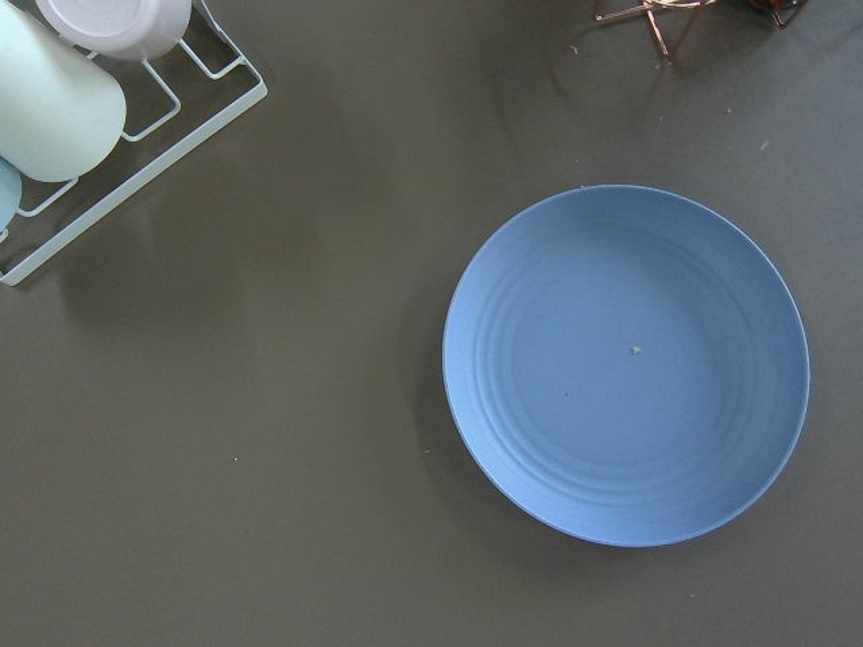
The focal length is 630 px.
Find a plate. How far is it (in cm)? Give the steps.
Location: (627, 356)
Edge pixels: (444, 366), (808, 366)
Apparent size = 808 - 444 = 364 px
True size: about 22.5 cm
Distance from the camera = focal length * true size / apparent size = 630 * 22.5 / 364 = 38.9 cm
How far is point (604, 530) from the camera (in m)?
0.38
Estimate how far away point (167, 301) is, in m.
0.43
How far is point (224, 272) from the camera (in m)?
0.43
